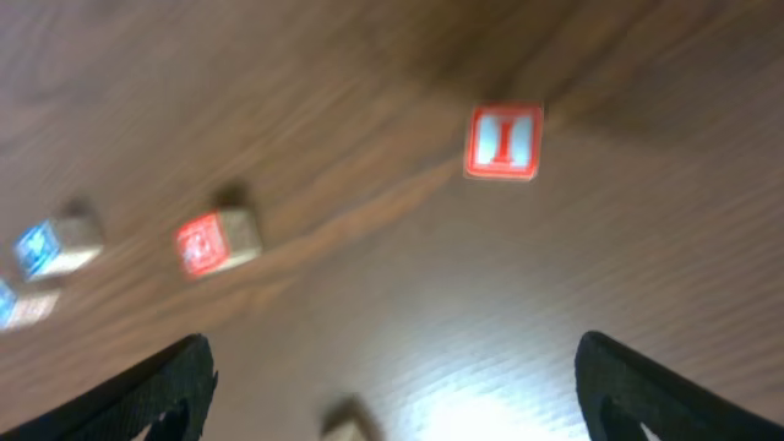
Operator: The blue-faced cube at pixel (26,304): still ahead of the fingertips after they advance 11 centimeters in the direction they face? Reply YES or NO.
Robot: YES
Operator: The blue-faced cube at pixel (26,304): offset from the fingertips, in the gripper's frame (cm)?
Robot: 28.1 centimeters to the left; 11.6 centimeters down; 17.6 centimeters forward
